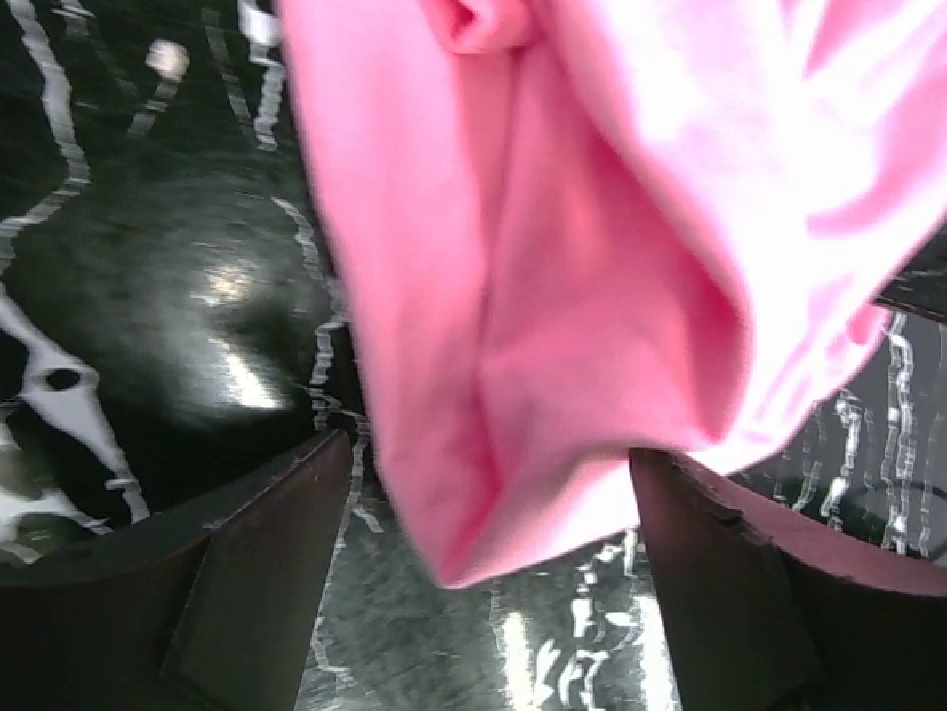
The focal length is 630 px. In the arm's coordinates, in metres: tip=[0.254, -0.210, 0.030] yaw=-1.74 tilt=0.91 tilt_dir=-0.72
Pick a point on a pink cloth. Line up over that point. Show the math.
Pink cloth: pixel (621, 212)
Spot straight below the gripper: (459, 444)
Gap right in the image ≈ 0.027 m
Gap up in the image ≈ 0.057 m
Image right, in the arm's axes = (cos(yaw), sin(yaw)) = (cos(-1.74), sin(-1.74)) = (-0.168, -0.986)
Image up, in the arm's axes = (-sin(yaw), cos(yaw)) = (0.986, -0.168)
Move = gap right × image right + gap up × image up = 0.027 × (-0.168, -0.986) + 0.057 × (0.986, -0.168) = (0.052, -0.036) m
Target = tip + move = (0.254, -0.210) + (0.052, -0.036) = (0.306, -0.246) m
Length of the move = √(0.052² + (-0.036)²) = 0.063 m
Lined up already (within 0.02 m)? 0.063 ≥ 0.02, so no
